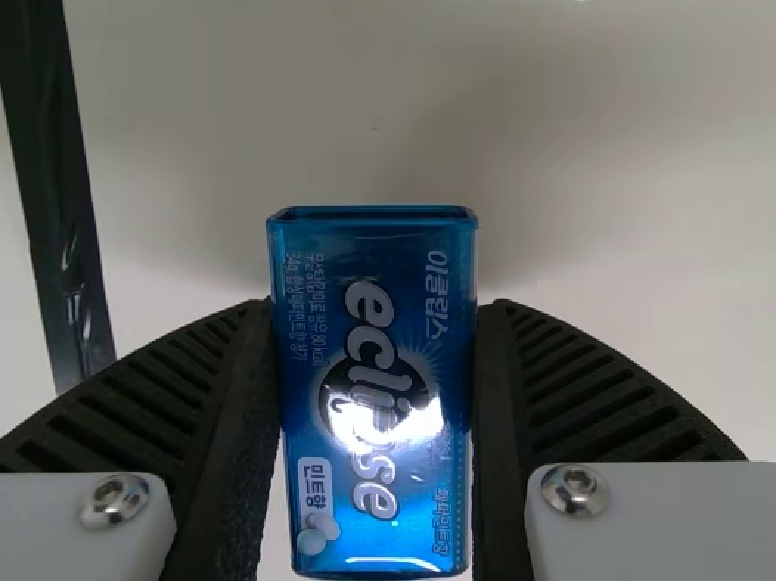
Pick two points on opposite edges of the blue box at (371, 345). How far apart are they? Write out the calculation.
True size ≈ 7.4 cm
Opposite edges: (371, 207), (371, 580)
Apparent size = 580 - 207 = 373 px
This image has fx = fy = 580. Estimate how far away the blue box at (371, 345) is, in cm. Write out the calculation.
Distance = focal length * true size / apparent size = 580 * 7.4 / 373 = 11.5 cm
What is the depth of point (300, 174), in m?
0.151
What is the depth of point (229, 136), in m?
0.148
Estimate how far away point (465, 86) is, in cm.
14.7
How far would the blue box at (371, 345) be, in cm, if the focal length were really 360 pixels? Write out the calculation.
Distance = focal length * true size / apparent size = 360 * 7.4 / 373 = 7.1 cm
